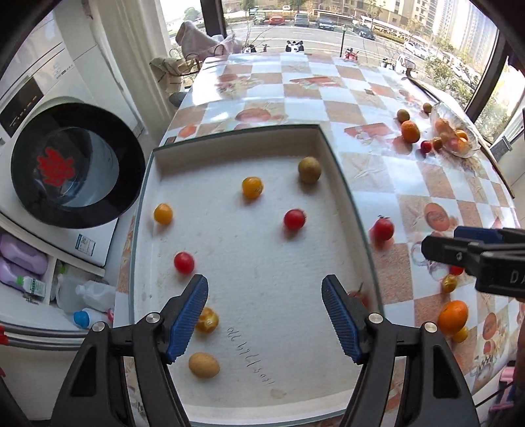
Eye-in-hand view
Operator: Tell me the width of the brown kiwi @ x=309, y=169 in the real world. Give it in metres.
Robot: About 0.024 meters.
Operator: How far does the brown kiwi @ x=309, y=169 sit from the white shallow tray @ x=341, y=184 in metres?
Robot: About 0.036 meters.
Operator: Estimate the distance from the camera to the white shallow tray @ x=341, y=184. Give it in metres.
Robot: About 0.188 meters.
